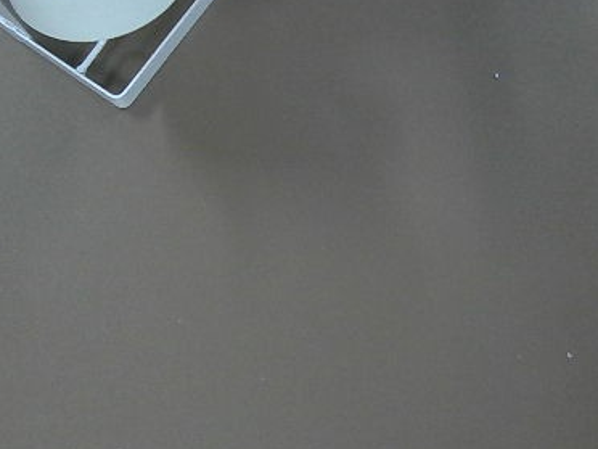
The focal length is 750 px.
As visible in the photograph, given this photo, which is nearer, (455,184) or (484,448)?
(484,448)

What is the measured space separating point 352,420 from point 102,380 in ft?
0.387

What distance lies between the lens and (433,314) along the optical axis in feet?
1.173

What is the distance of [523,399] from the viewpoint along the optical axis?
1.147 ft

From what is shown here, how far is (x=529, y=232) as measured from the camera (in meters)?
0.364

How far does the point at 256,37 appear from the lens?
0.385 metres

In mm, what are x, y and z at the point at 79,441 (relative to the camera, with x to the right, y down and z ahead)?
(-100, 99, 349)

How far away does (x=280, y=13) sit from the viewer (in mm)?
388

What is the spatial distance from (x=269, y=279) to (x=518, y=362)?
0.124 meters

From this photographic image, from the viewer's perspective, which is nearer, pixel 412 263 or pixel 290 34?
pixel 412 263

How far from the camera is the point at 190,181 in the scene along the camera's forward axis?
0.371 metres

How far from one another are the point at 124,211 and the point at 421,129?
0.504ft

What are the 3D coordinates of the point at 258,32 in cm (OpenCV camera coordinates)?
(-2.1, -10.0, 38.6)

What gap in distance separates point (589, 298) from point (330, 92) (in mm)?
161

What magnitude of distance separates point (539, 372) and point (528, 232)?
0.066 metres

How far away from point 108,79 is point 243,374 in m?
0.163

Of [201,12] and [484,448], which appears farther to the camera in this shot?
[201,12]

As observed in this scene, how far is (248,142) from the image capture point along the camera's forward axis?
1.229ft

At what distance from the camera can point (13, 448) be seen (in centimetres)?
34.8

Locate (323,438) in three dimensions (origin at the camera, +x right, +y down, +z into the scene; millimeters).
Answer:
(11, 98, 347)

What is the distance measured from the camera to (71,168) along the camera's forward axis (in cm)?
37.3
